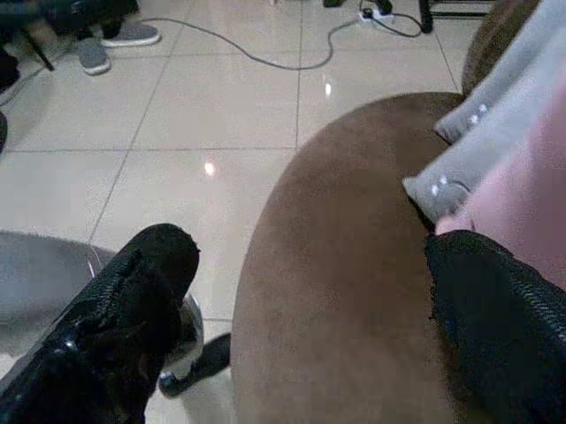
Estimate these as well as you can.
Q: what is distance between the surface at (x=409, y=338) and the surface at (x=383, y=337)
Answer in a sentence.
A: Measured point to point, the surface at (x=409, y=338) and the surface at (x=383, y=337) are 2.7 centimetres apart.
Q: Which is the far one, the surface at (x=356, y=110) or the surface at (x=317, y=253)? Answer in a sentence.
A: Between the surface at (x=356, y=110) and the surface at (x=317, y=253), the greater distance from the camera belongs to the surface at (x=356, y=110).
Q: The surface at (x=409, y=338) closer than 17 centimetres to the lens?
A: no
